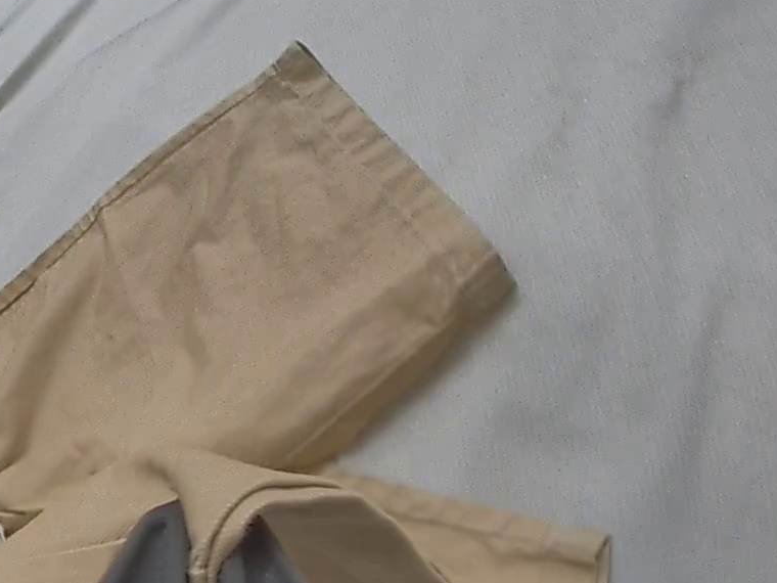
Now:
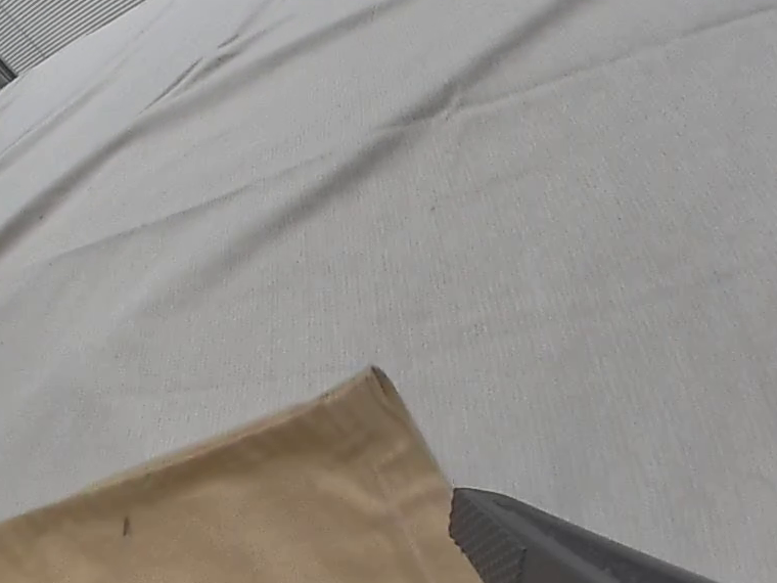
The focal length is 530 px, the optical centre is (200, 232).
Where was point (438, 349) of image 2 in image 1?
[338, 33]
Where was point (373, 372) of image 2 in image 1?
[297, 44]
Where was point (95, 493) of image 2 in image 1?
[141, 168]
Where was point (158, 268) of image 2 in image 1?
[161, 41]
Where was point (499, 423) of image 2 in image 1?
[372, 59]
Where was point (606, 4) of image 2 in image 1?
out of view
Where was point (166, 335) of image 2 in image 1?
[173, 75]
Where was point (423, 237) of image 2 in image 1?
out of view
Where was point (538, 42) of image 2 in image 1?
out of view
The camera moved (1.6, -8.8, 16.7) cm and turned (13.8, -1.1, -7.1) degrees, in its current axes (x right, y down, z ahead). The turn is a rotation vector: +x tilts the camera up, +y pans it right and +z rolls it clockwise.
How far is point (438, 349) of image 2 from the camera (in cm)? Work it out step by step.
Match in image 1: (338, 33)
Lens distortion: too large to triangulate
Estimated depth ≈ 21.1 cm
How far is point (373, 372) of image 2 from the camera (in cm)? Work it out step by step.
Match in image 1: (297, 44)
Lens distortion: too large to triangulate
Estimated depth ≈ 21.3 cm
